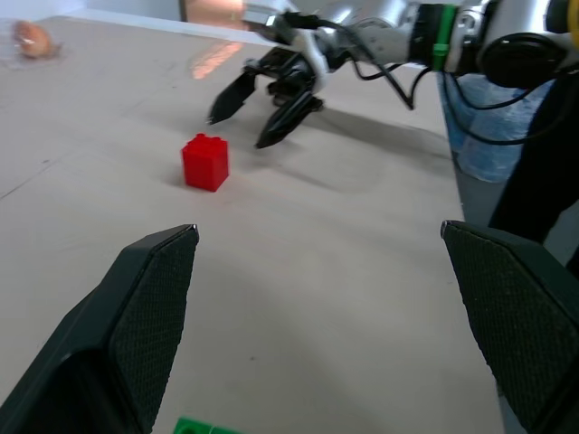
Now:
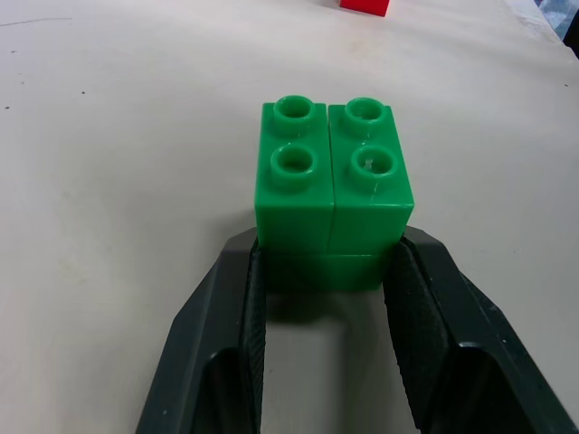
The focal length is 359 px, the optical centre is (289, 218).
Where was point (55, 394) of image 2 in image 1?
out of view
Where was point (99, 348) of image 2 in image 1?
out of view
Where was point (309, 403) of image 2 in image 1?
out of view
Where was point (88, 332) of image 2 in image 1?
out of view
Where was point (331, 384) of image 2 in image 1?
out of view
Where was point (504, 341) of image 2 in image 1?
on the gripper
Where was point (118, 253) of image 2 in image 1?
out of view
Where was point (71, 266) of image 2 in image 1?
out of view
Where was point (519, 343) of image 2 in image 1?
on the gripper
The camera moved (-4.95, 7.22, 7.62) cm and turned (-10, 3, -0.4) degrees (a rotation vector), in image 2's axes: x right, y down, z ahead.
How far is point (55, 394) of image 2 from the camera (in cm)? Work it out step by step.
Same point in image 1: out of view, so can't triangulate
Depth ≈ 8.1 cm
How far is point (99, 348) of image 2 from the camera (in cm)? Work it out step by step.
Same point in image 1: out of view, so can't triangulate
Depth ≈ 8.8 cm
